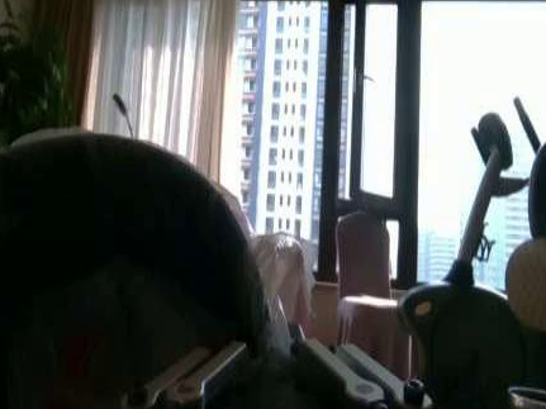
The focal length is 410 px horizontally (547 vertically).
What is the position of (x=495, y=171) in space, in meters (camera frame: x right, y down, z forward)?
(1.194, -0.134, 2.320)

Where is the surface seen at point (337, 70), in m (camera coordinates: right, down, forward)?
(0.523, -0.833, 3.457)

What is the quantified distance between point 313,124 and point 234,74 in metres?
0.715

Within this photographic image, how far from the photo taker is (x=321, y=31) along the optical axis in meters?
3.507

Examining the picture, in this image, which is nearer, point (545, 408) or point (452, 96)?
point (545, 408)

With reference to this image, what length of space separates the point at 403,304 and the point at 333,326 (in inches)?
36.42

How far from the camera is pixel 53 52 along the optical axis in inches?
100.50

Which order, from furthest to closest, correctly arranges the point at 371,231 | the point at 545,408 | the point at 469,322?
the point at 371,231 → the point at 469,322 → the point at 545,408

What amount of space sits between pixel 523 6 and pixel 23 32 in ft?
13.410

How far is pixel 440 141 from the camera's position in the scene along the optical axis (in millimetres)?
3408

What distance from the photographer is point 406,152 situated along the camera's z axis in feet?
11.104

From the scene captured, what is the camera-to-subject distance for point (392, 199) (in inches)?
131.56

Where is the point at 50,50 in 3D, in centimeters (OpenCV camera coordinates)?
(-144.7, -75.1, 254.3)

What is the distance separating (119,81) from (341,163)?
191.5cm

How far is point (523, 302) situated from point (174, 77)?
9.093 ft

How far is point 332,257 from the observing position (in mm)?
3310

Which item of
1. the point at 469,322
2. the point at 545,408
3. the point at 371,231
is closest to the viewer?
the point at 545,408

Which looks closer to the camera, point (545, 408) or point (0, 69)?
point (545, 408)

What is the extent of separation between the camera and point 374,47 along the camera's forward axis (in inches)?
133.50

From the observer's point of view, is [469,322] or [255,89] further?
[255,89]

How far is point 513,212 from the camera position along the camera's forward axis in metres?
3.212

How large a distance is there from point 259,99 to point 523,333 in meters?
2.194

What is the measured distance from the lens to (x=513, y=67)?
3.439 m
